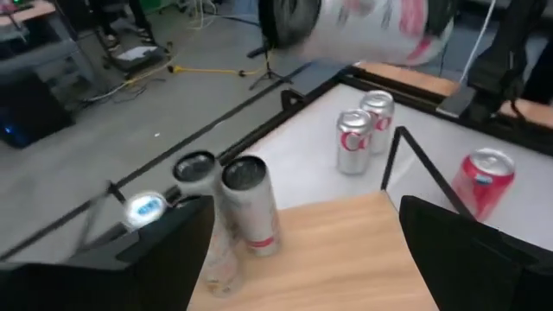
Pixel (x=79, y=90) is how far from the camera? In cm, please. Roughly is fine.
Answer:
276 cm
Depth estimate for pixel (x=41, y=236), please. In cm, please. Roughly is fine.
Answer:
168 cm
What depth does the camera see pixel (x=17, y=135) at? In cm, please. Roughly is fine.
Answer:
240 cm
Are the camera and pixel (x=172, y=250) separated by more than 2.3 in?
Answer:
Yes
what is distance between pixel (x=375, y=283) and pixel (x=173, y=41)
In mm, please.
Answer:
4018 mm
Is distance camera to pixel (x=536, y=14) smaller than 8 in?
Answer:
No
